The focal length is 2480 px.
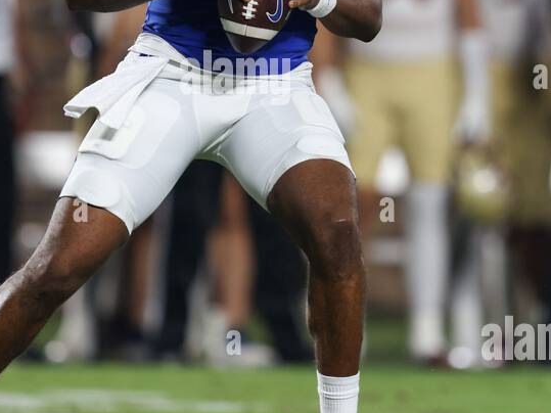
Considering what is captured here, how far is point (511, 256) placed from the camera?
1247 centimetres

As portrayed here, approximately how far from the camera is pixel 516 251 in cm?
1243

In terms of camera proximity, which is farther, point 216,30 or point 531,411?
point 531,411

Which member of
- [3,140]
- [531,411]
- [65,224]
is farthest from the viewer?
[3,140]

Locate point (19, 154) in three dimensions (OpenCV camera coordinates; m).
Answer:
(-1.28, -0.26, 12.37)

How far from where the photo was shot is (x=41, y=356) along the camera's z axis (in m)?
11.6

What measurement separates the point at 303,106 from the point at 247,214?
5.24 metres

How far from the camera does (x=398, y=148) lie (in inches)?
465

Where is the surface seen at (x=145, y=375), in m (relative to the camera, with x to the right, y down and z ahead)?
(-0.57, 0.74, 10.85)

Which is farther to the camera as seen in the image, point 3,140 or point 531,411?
point 3,140

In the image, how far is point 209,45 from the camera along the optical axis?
662 cm

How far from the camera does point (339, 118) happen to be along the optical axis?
38.0 feet

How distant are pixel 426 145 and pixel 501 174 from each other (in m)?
0.39

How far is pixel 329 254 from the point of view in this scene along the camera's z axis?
21.2 ft

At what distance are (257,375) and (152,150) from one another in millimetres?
4575

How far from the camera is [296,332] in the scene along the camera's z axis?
11583 millimetres

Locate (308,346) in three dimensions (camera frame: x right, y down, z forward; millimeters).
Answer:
(155, 662, 11805)

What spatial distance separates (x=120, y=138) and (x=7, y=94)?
5.01 metres

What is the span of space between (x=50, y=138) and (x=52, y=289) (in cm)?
833

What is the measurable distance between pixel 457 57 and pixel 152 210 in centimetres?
548

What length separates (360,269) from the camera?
21.4 feet

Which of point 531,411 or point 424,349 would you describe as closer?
point 531,411

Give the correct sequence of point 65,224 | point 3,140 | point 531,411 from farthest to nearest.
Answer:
point 3,140
point 531,411
point 65,224
